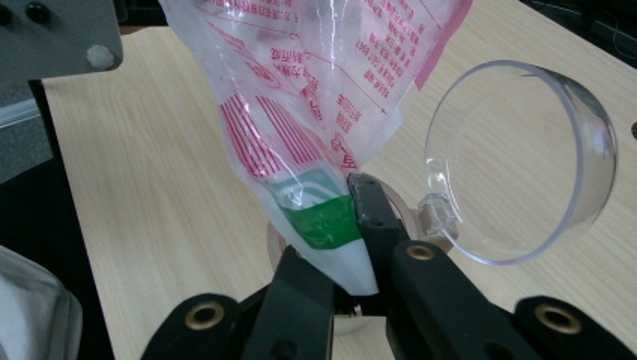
viewer distance to pixel (525, 59) ... 39 centimeters
viewer distance to pixel (23, 120) ... 108 centimeters
viewer distance to pixel (600, 146) ... 10 centimeters
viewer distance to pixel (269, 317) ... 6 centimeters
viewer distance to pixel (56, 215) ... 36 centimeters
viewer distance to pixel (425, 264) ... 7 centimeters
depth at pixel (226, 207) ... 28 centimeters
distance pixel (600, 146) to pixel (56, 215) ... 46 centimeters
